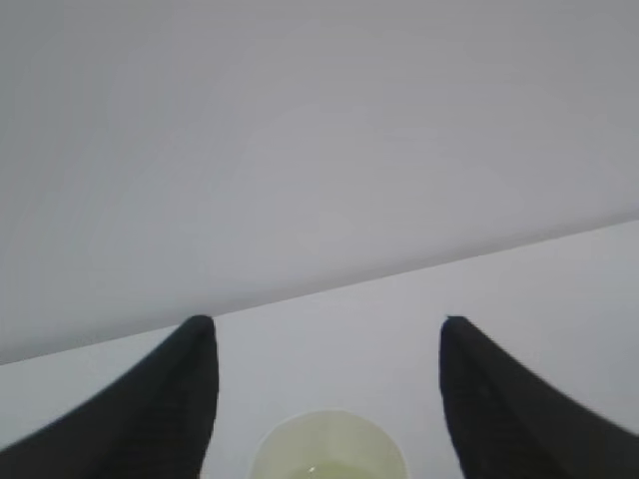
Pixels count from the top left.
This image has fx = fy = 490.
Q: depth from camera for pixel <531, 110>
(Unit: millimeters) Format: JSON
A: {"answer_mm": 486}
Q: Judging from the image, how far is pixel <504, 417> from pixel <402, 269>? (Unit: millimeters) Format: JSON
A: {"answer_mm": 472}
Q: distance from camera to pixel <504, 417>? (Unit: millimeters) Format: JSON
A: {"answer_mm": 80}
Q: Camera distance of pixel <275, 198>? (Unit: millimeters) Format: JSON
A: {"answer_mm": 458}
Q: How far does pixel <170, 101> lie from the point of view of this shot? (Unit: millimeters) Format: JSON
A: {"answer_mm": 390}
